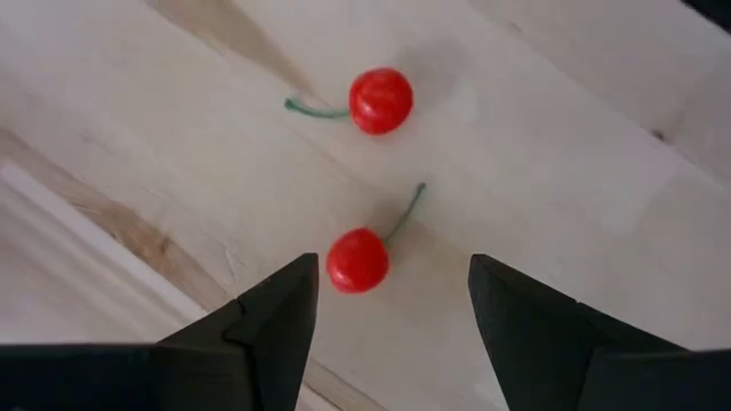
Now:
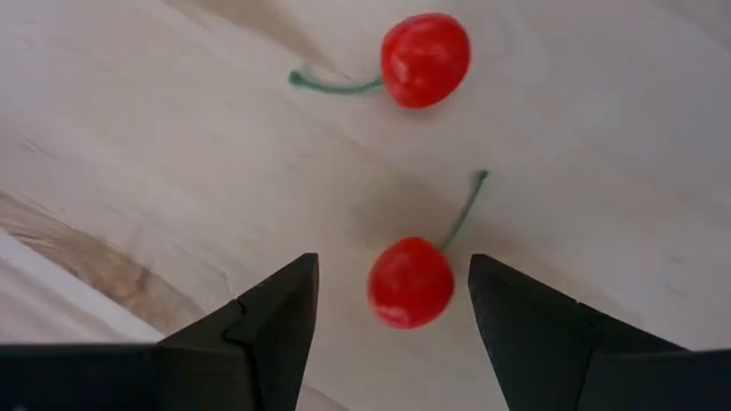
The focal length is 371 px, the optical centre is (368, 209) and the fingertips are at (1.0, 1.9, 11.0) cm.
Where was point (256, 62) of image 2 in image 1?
[259, 88]
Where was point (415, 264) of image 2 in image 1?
[361, 247]
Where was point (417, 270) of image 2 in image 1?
[363, 251]
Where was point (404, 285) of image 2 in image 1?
[352, 262]
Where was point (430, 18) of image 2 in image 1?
[385, 73]
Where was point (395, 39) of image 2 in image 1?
[360, 85]
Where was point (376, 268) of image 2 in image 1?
[332, 249]
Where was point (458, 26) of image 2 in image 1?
[405, 80]
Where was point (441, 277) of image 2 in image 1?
[381, 258]
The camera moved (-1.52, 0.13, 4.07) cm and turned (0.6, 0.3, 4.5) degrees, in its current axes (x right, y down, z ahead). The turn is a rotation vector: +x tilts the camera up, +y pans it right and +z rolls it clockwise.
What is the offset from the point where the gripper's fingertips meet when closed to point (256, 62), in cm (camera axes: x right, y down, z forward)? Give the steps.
Match in image 1: (259, 88)
Lens distortion: small
With the camera's turn undone = (259, 88) rotated by (-0.6, -0.3, -4.5) degrees = (248, 101)
Disparity in y = 101 - 62 = 39 px
Pixels from centre = 101 - 209 = -108 px
Depth = (focal length · move down - pixels from centre · move ahead) / disparity = (371 · 0.13 - (-108) · 4.07) / 39 = (48.23 - (-439.56)) / 39 = 487.79 / 39 = 12.5 cm
Right of the camera = (x - centre x) · depth / focal length = (256 - 368) · 12.5 / 371 = -3.8 cm
Down from the camera = (y - centre y) · depth / focal length = (62 - 209) · 12.5 / 371 = -5.0 cm
Offset = (right, down, depth) - fingertips = (-3.8, -5.0, 12.5) - (1.0, 1.9, 11.0) = (-4.8, -6.9, 1.5) cm
Is that point where the fingertips would close? no
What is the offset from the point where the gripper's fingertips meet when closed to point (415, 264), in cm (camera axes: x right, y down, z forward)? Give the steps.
Match in image 1: (361, 247)
Lens distortion: small
With the camera's turn undone = (361, 247) rotated by (-0.6, -0.3, -4.5) degrees = (362, 251)
Disparity in x = 362 - 415 = -53 px
Pixels from centre = 362 - 368 = -6 px
Depth = (focal length · move right - pixels from centre · move ahead) / disparity = (371 · (-1.52) - (-6) · 4.07) / (-53) = (-563.92 - (-24.42)) / (-53) = -539.5 / (-53) = 10.2 cm
Right of the camera = (x - centre x) · depth / focal length = (415 - 368) · 10.2 / 371 = 1.3 cm
Down from the camera = (y - centre y) · depth / focal length = (264 - 209) · 10.2 / 371 = 1.5 cm
Offset = (right, down, depth) - fingertips = (1.3, 1.5, 10.2) - (1.0, 1.9, 11.0) = (0.3, -0.4, -0.8) cm
Is that point where the fingertips would close? yes
